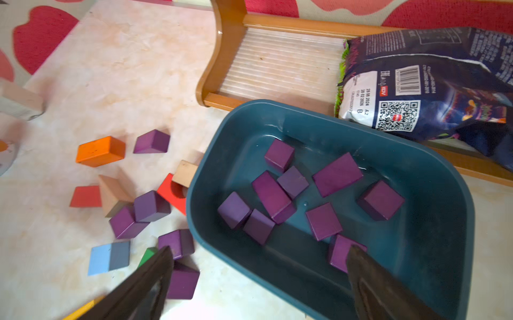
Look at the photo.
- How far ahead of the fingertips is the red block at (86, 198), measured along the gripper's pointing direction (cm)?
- Something like 15.1 cm.
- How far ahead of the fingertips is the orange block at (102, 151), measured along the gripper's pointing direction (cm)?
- Something like 18.6 cm.
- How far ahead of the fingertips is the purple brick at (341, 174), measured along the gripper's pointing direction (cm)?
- Something like 11.4 cm.
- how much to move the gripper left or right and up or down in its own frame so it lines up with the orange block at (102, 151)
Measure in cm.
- It's 24.3 cm to the left and 3.4 cm down.
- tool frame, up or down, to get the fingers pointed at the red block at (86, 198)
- In the gripper's own frame, the vertical direction toward the red block at (86, 198) is down.
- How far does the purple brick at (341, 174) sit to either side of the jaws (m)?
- About 0.094 m to the right, I think.
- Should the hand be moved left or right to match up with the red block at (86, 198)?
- Left, that's it.
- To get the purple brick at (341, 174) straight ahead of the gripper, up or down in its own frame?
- For pointing at the purple brick at (341, 174), the required vertical shift in the gripper's frame is down.
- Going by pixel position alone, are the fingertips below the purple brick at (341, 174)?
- Yes.
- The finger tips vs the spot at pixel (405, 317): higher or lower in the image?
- In the image, the finger tips appear higher than the spot at pixel (405, 317).
